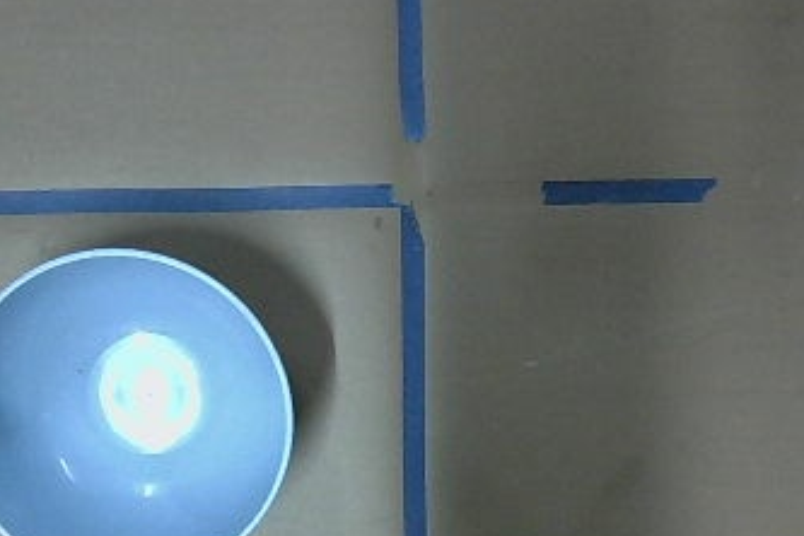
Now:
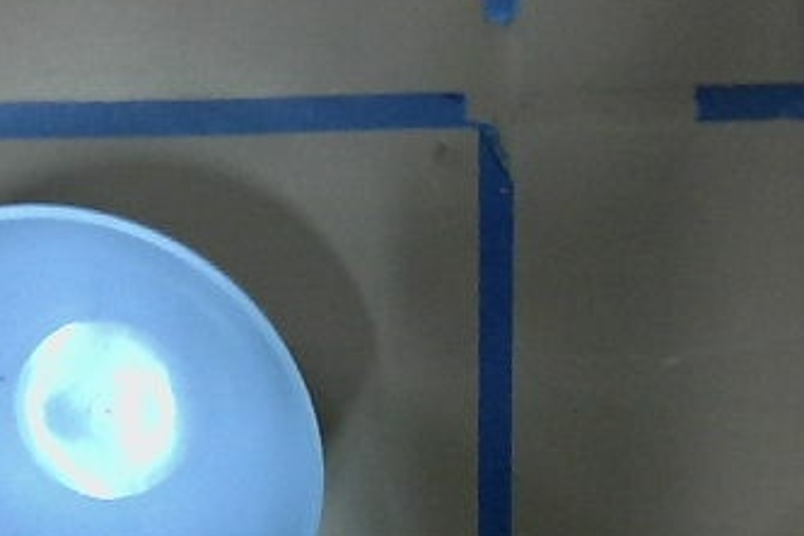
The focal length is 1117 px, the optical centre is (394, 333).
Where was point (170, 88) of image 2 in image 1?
[199, 179]
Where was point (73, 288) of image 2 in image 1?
[132, 310]
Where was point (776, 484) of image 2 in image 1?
[607, 450]
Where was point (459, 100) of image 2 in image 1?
[388, 189]
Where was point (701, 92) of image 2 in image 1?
[547, 186]
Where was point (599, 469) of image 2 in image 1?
[486, 439]
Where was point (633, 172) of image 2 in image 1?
[503, 237]
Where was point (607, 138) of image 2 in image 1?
[485, 215]
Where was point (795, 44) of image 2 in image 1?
[606, 155]
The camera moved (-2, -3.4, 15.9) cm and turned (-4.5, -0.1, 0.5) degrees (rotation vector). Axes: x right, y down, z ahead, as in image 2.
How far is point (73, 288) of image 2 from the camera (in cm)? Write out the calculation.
Same point in image 1: (132, 310)
Lens distortion: small
Corrected for the turn = (132, 310) rotated by (4.5, 0.1, -0.5) degrees = (132, 224)
Disparity in y = 224 - 288 = -64 px
Pixels from centre = 224 - 333 = -109 px
Depth = (focal length * move down - pixels from centre * move ahead) / disparity = (1117 * (-3.4) - (-109) * 15.9) / (-64) = (-3797.8 - (-1733.1)) / (-64) = -2064.7 / (-64) = 32.3 cm
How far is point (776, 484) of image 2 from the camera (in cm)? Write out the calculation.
Same point in image 1: (607, 450)
Lens distortion: small
Corrected for the turn = (607, 450) rotated by (4.5, 0.1, -0.5) degrees = (609, 360)
Disparity in x = 609 - 776 = -167 px
Pixels from centre = 609 - 394 = 215 px
Depth = (focal length * move right - pixels from centre * move ahead) / disparity = (1117 * (-2) - 215 * 15.9) / (-167) = (-2234 - 3418.5) / (-167) = -5652.5 / (-167) = 33.8 cm
